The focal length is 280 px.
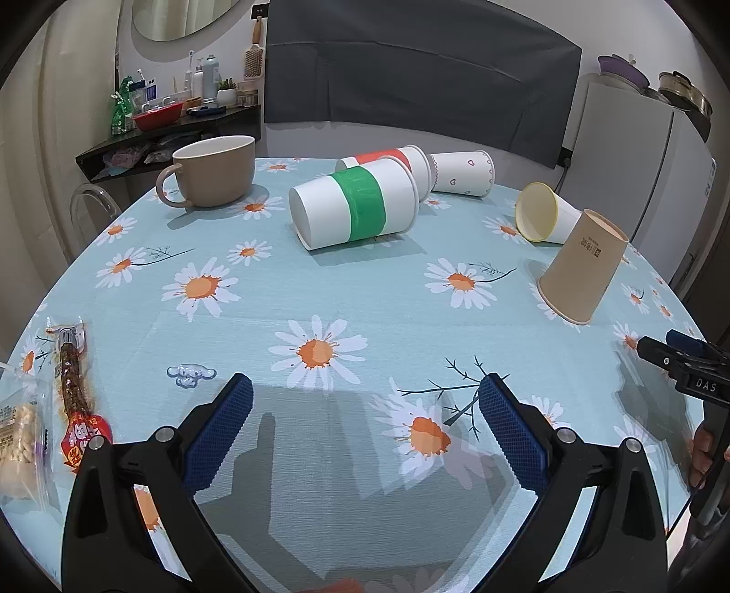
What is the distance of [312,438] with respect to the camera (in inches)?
4.71

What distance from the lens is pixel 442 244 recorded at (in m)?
0.266

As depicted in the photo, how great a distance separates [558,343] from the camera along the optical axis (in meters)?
0.182

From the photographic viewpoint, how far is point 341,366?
0.153m

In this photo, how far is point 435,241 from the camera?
0.884 feet

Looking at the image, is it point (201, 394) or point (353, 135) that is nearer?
point (201, 394)

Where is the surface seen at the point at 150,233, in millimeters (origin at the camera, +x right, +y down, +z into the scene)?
(-232, -69, 234)

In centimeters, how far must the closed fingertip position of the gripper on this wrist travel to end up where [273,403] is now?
5.0

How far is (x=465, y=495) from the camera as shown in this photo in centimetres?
10.2

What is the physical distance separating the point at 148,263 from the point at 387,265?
0.216 meters

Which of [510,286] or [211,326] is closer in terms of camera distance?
[211,326]

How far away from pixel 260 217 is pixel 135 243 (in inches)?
5.67

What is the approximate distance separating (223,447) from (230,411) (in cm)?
1.4

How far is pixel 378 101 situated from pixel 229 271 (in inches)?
35.22

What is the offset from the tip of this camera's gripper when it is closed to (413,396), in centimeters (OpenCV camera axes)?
(2.6, 1.9, 1.3)

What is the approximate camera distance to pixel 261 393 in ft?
0.437

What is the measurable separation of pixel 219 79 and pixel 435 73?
757 mm

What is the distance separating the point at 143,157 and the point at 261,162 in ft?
1.993

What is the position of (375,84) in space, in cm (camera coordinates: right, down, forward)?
(3.8, -72.2, 75.1)

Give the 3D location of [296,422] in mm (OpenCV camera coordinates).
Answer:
(-33, 61, 125)

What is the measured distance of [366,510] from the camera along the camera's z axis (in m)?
0.096

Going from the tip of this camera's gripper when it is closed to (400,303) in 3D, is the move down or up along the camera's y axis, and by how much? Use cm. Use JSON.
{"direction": "up", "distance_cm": 3.0}

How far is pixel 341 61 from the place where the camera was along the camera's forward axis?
2.271 feet

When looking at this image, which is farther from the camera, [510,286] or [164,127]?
[164,127]

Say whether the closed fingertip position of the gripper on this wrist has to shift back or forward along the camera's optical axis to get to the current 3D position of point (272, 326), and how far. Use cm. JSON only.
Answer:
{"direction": "forward", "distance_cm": 3.7}

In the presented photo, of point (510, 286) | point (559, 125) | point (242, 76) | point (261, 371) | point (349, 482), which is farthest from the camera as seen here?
point (559, 125)

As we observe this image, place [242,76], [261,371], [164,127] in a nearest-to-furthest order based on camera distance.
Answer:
[261,371] → [164,127] → [242,76]
